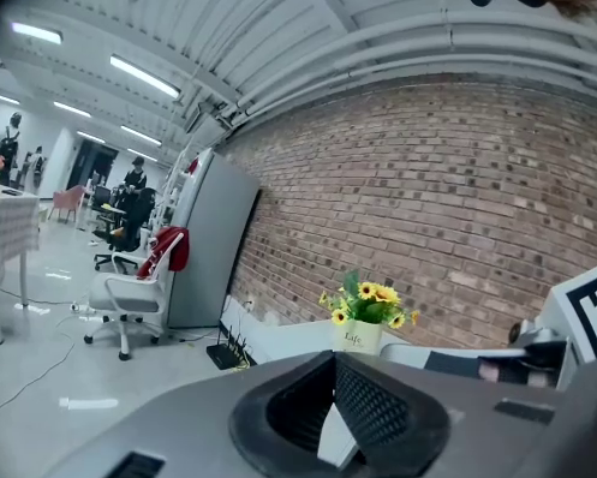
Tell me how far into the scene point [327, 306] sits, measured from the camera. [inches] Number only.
38.5
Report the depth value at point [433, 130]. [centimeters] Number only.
81.6
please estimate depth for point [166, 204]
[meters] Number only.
2.290
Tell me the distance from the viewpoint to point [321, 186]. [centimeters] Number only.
127.2
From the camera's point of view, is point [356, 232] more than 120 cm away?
No
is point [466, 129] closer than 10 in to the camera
No
